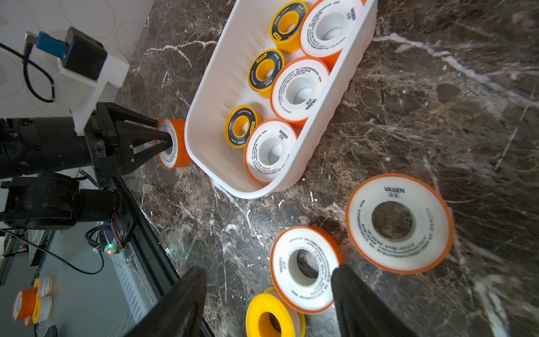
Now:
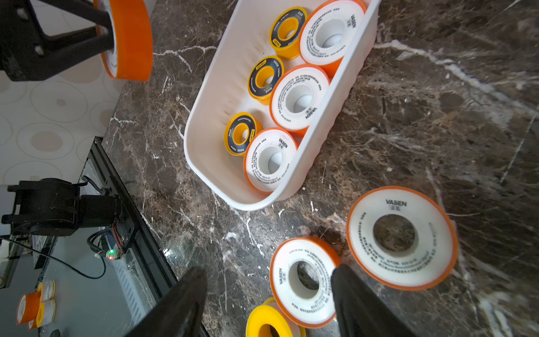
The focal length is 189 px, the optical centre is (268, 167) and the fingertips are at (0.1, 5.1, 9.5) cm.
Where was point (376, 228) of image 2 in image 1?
[375, 217]
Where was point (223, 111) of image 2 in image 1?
[223, 104]
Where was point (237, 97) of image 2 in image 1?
[238, 90]
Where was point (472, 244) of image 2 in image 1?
[467, 230]
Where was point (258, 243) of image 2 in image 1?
[258, 234]
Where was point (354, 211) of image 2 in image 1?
[353, 199]
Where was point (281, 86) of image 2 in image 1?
[281, 78]
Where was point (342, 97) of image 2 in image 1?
[341, 88]
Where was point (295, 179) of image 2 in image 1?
[295, 169]
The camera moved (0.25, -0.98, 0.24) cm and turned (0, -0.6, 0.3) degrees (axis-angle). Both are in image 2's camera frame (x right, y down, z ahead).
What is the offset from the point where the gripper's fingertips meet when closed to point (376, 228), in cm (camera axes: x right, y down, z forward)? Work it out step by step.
In image 1: (375, 217)
Lens distortion: small
With the camera's turn undone = (375, 217) rotated by (0, 0.6, -0.3) degrees = (378, 217)
Disparity in y = 217 - 228 = -11 px
Pixels from centre = 217 - 167 = 50 px
Depth = (focal length * move down - pixels from centre * move ahead) / disparity = (189 * (-0.98) - 50 * 0.24) / (-11) = (-185.22 - 12) / (-11) = -197.22 / (-11) = 17.9 cm
Right of the camera ≈ 10.3 cm
Down from the camera ≈ 5.5 cm
Offset = (right, down, depth) - fingertips = (10.3, 5.5, 17.9) - (0.1, 5.1, 9.5) = (10.2, 0.4, 8.4) cm
Is that point where the fingertips would close? no
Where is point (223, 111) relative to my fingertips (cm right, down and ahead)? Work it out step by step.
In image 1: (223, 104)
Lens distortion: small
With the camera's turn undone = (223, 104) rotated by (0, 0.6, -0.3) degrees = (225, 104)
Disparity in y = 104 - 111 = -7 px, too small to triangulate
Depth by eye ≈ 26.7 cm
Right of the camera ≈ -6.4 cm
Down from the camera ≈ -7.3 cm
Offset = (right, down, depth) - fingertips = (-6.4, -7.3, 26.7) - (0.1, 5.1, 9.5) = (-6.5, -12.4, 17.2) cm
Is that point where the fingertips would close? no
